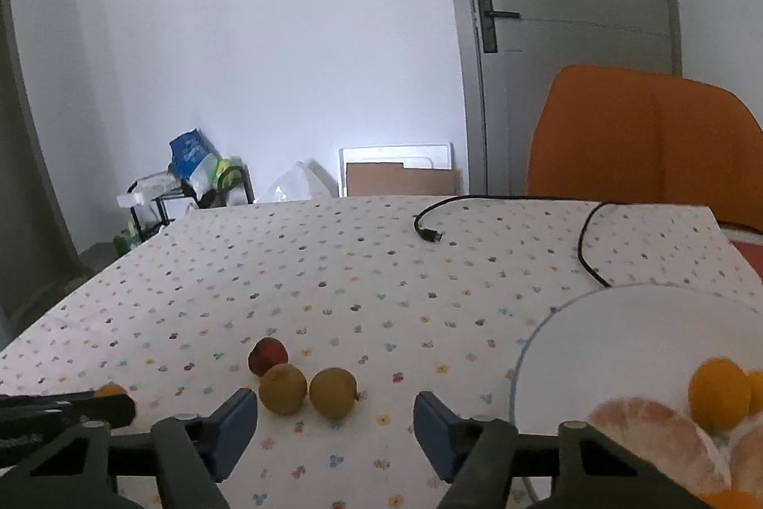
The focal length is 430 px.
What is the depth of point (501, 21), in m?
1.198
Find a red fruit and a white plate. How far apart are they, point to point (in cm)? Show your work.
Red fruit: pixel (268, 356), depth ≈ 25.0 cm
White plate: pixel (624, 330), depth ≈ 20.2 cm
Gap across the image ≈ 20.4 cm
Depth gap = 25.0 - 20.2 = 4.8 cm
Distance = √(gap across the image² + depth gap²) = √(20.4² + 4.8²) = 21.0 cm
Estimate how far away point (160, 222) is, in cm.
219.9
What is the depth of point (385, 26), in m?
1.361
